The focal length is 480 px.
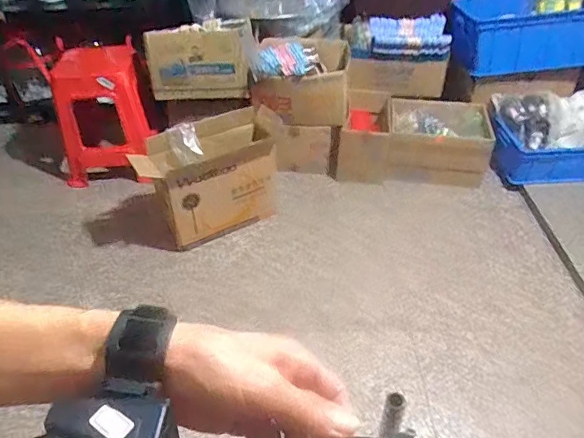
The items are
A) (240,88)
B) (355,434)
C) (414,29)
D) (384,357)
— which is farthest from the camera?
(414,29)

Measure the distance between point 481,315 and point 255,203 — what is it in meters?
0.87

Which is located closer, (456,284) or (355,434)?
(355,434)

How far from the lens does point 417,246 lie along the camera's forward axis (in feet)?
5.58

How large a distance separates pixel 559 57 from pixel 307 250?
1262 millimetres

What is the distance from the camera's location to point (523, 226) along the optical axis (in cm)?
173.2

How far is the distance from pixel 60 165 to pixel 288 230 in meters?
1.08

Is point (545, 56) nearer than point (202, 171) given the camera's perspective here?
No

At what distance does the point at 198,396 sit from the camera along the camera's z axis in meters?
0.29

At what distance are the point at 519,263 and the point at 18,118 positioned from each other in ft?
7.57

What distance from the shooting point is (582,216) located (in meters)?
1.73

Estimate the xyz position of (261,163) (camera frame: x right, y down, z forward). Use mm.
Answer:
(-106, -195, 1668)

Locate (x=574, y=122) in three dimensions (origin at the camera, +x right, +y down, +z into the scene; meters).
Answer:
(1.112, -0.378, 1.874)

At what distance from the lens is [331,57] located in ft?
6.09

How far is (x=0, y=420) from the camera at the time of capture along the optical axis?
1235mm

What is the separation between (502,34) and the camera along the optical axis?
6.137 ft

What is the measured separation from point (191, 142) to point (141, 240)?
0.44m

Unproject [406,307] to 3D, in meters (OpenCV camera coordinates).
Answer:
(0.367, 0.282, 1.526)

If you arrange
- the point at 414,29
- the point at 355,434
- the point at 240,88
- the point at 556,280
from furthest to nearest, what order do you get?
the point at 414,29, the point at 240,88, the point at 556,280, the point at 355,434

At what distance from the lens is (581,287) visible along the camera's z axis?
1.52m

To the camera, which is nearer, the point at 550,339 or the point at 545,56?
the point at 550,339

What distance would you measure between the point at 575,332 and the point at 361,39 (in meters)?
1.40

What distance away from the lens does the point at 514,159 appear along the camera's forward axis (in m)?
1.88
